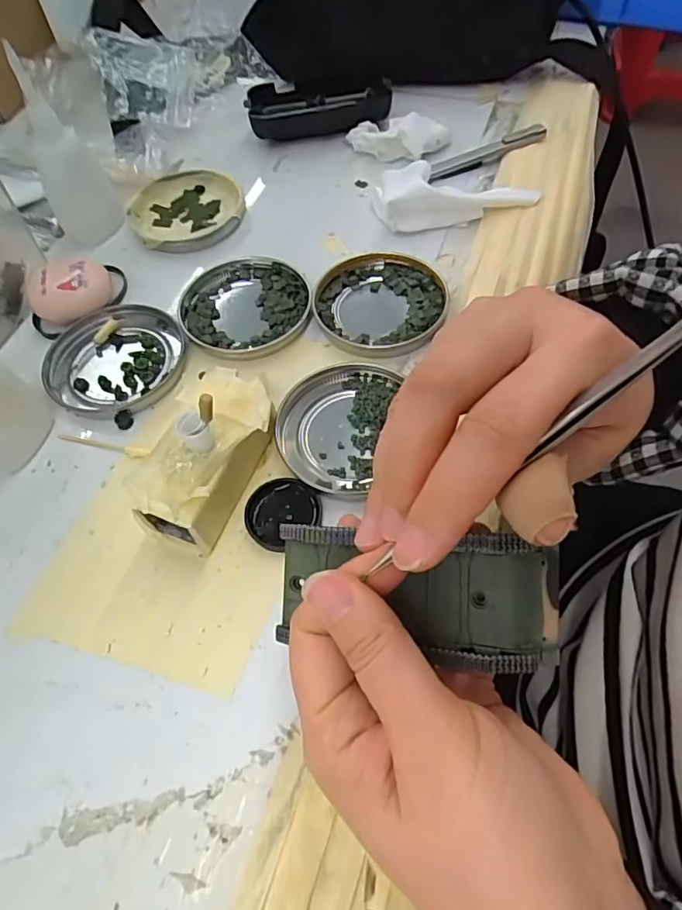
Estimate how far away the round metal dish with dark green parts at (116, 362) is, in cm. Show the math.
Endpoints: (43, 360), (185, 359)
Real size ≈ 8.3 cm
Apparent size = √((185 - 43)² + (360 - 359)²) = 142 px
Focal length ≈ 540 px
Distance = focal length × real size / apparent size = 540 × 8.3 / 142 = 31.6 cm
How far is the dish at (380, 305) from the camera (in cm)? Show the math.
Endpoints: (313, 303), (448, 303)
Real size ≈ 8.1 cm
Apparent size = 448 - 313 = 135 px
Distance = focal length × real size / apparent size = 540 × 8.1 / 135 = 32.4 cm
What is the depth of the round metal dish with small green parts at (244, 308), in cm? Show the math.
Endpoints: (177, 308), (311, 308)
Real size ≈ 8.2 cm
Apparent size = 311 - 177 = 134 px
Distance = focal length × real size / apparent size = 540 × 8.2 / 134 = 33.0 cm
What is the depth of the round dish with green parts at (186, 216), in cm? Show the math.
Endpoints: (128, 211), (246, 211)
Real size ≈ 8.4 cm
Apparent size = 246 - 128 = 118 px
Distance = focal length × real size / apparent size = 540 × 8.4 / 118 = 38.4 cm
